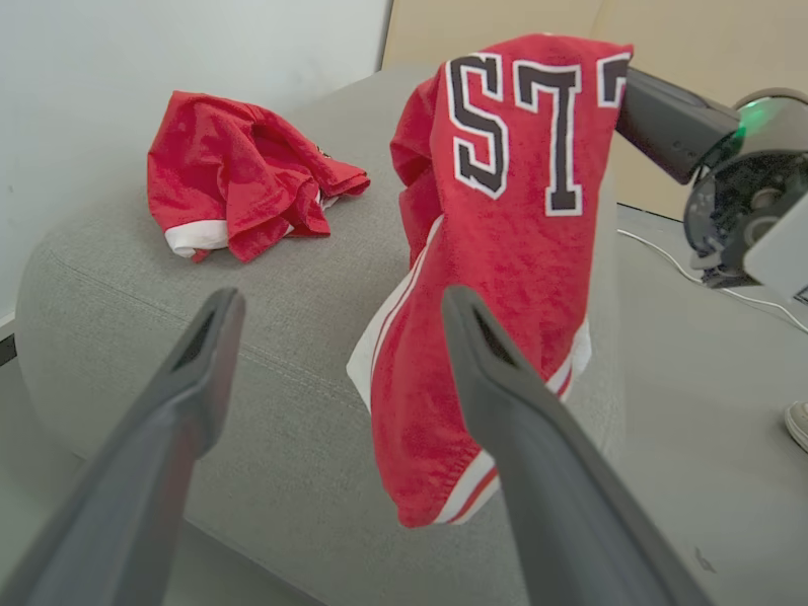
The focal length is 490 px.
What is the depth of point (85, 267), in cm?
42.6
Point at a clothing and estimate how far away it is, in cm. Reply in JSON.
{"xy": [242, 178], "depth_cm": 41.9}
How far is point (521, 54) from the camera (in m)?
0.199
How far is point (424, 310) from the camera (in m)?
0.201
